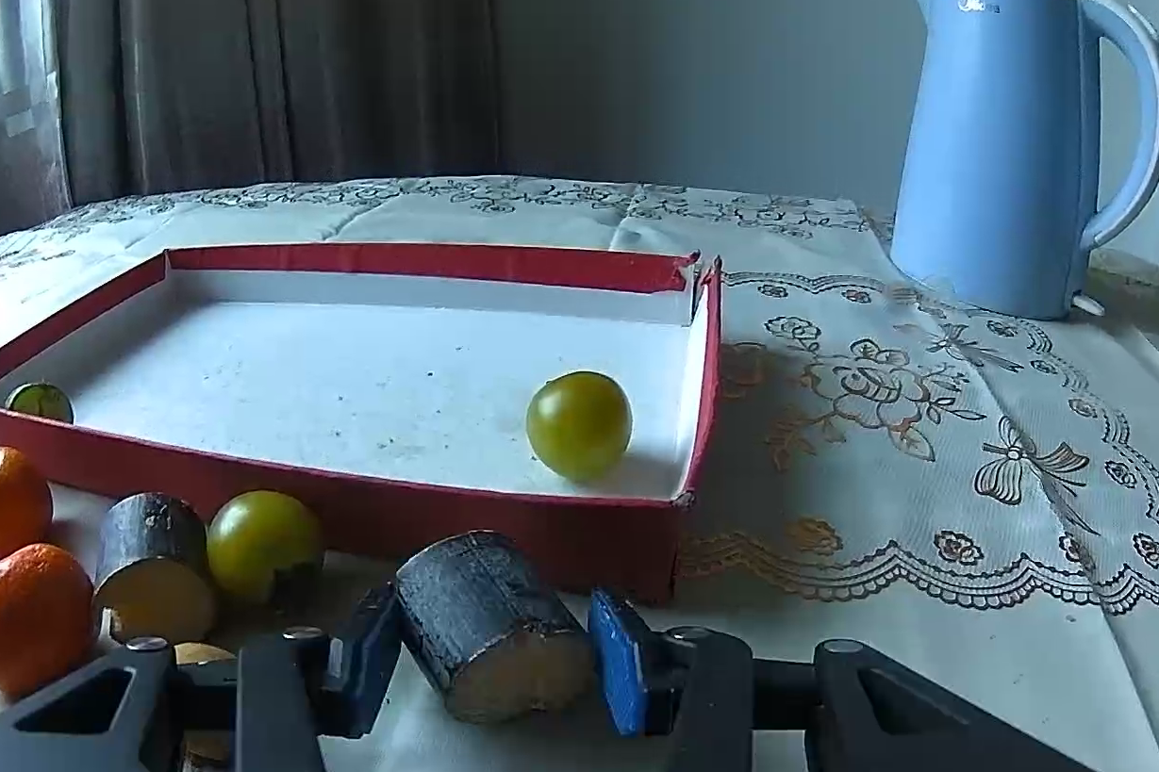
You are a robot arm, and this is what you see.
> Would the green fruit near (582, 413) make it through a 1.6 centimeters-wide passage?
No
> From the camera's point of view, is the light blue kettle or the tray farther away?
I think the light blue kettle.
